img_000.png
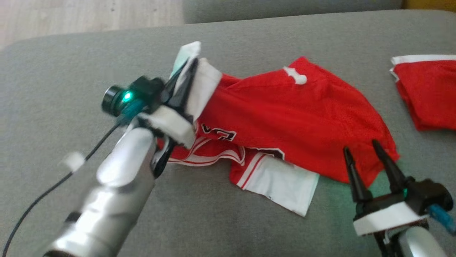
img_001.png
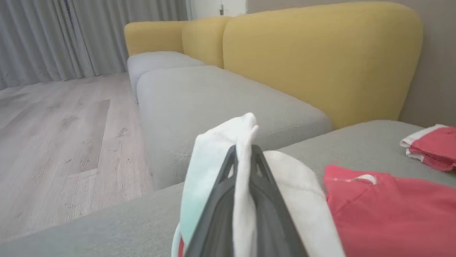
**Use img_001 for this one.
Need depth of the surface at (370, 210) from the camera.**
Approximately 21.7 centimetres.

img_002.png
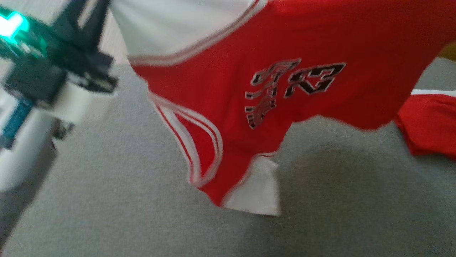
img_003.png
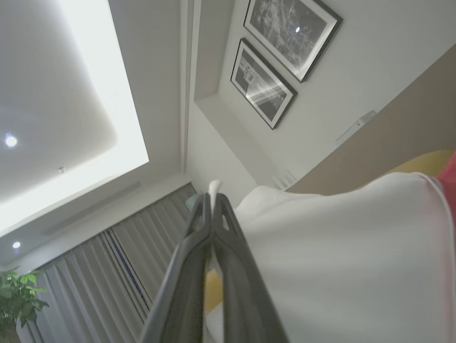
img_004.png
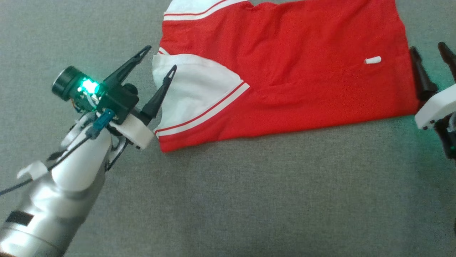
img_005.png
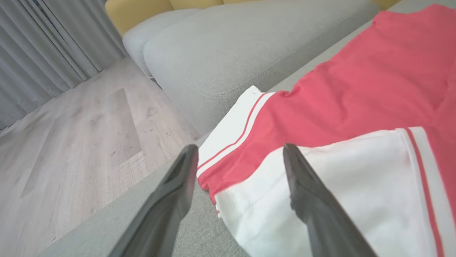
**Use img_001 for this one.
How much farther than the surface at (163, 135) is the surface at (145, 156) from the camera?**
Approximately 52.7 centimetres.

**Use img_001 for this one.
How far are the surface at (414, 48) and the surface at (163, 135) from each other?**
Approximately 83.8 centimetres.

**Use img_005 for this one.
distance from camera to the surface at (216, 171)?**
Approximately 23.1 centimetres.

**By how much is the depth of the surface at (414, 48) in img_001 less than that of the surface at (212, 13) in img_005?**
44.0 centimetres.

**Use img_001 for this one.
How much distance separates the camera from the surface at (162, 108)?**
Approximately 73.0 centimetres.

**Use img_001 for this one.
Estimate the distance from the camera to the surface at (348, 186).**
Approximately 25.7 centimetres.

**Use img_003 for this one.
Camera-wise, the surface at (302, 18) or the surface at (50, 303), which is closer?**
The surface at (302, 18).

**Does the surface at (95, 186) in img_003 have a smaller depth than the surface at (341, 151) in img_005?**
No.

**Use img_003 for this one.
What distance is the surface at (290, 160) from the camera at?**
Approximately 201.4 centimetres.

